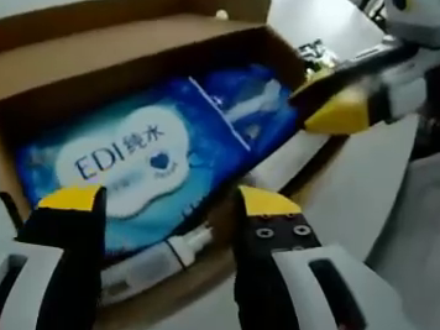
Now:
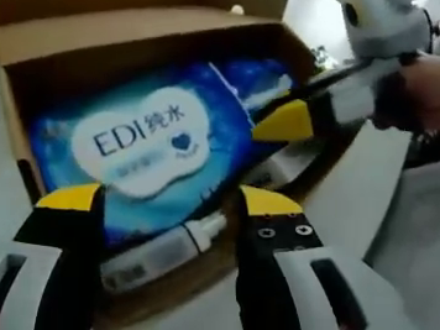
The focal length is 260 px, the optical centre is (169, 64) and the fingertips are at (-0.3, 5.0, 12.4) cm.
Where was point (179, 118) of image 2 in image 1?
[158, 137]
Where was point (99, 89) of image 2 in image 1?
[80, 114]
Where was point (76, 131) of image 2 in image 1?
[60, 156]
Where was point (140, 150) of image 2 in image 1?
[119, 172]
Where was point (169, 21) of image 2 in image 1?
[151, 36]
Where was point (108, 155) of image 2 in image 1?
[89, 178]
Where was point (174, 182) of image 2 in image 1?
[154, 201]
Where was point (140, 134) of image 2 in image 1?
[119, 156]
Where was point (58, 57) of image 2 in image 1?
[37, 90]
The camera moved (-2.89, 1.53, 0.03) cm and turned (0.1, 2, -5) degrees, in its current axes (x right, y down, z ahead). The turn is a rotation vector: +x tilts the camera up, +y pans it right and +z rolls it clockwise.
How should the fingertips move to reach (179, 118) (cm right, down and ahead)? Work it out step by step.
Match in image 1: (158, 137)
Lens distortion: small
Corrected for the turn = (158, 137) rotated by (-0.1, -2, 5) degrees = (143, 136)
Shift in x = 143 - 179 = -36 px
Pixels from centre = 143 - 169 = -26 px
Depth = (focal length * move right - pixels from centre * move ahead) / shift = (260 * (-2.89) - (-26) * 0.03) / (-36) = (-751.4 - (-0.78)) / (-36) = -750.62 / (-36) = 20.9 cm
Right of the camera = (x - centre x) * depth / focal length = (179 - 169) * 20.9 / 260 = 0.8 cm
Down from the camera = (y - centre y) * depth / focal length = (118 - 64) * 20.9 / 260 = 4.3 cm
Offset = (right, down, depth) - fingertips = (0.8, 4.3, 20.9) - (-0.3, 5.0, 12.4) = (1.1, -0.7, 8.5) cm
Between the fingers? no
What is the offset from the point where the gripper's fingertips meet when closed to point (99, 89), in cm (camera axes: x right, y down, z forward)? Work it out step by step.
Match in image 1: (80, 114)
Lens distortion: too large to triangulate
Depth by eye ≈ 19.6 cm
Right of the camera ≈ -5.4 cm
Down from the camera ≈ 2.0 cm
Offset = (right, down, depth) - fingertips = (-5.4, 2.0, 19.6) - (-0.3, 5.0, 12.4) = (-5.1, -3.0, 7.2) cm
Between the fingers? no
